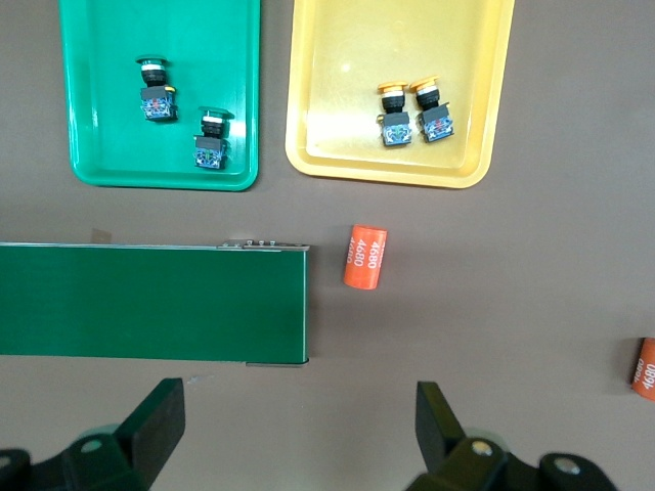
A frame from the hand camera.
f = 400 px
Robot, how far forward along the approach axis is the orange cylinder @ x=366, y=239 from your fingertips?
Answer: That'd be 0.361 m.
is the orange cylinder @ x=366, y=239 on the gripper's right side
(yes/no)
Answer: Yes.
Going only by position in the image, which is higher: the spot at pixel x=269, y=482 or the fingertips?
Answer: The fingertips are higher in the image.
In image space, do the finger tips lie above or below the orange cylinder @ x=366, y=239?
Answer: The finger tips appear below the orange cylinder @ x=366, y=239 in the picture.
